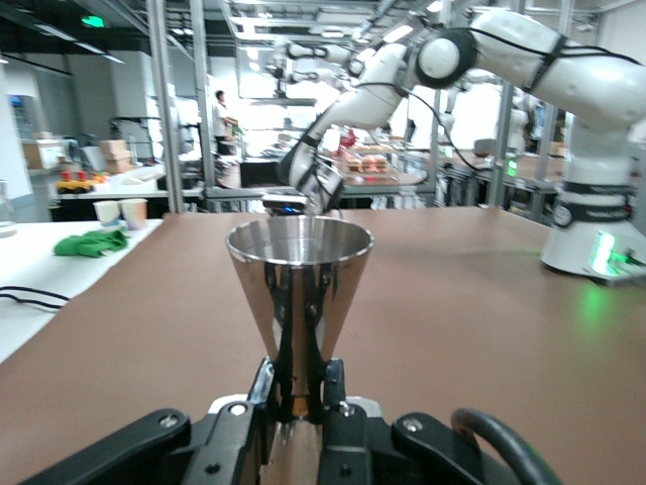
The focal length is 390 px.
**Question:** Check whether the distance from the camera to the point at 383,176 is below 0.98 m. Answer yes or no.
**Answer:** No

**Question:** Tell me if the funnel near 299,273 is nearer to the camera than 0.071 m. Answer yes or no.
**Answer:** No

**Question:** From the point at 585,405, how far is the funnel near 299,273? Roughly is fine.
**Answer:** Roughly 0.47 m

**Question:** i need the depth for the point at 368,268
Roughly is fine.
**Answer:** Roughly 0.85 m

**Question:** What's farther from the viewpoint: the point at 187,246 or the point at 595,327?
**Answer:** The point at 187,246

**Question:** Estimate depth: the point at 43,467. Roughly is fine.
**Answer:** Roughly 0.35 m

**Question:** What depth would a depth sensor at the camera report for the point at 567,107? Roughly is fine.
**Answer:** Roughly 0.74 m

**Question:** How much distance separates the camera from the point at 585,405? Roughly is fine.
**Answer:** Roughly 0.43 m

